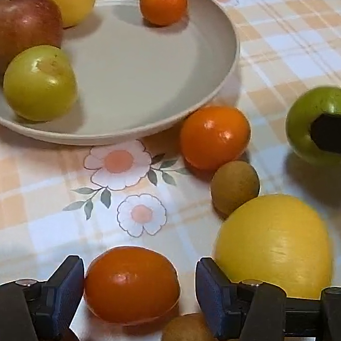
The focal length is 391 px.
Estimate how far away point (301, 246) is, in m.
0.136
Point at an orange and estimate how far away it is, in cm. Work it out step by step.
Location: (213, 138)
Edges: (181, 155), (247, 119)
Span in the image = √((247 − 181)² + (155 − 119)²) = 75 px
Real span ≈ 4.3 cm
Depth = focal length × real span / span in the image = 391 × 4.3 / 75 = 22.4 cm
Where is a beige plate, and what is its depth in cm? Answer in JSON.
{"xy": [146, 91], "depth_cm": 26.2}
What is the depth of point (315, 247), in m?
0.137
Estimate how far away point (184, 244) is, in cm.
20.3
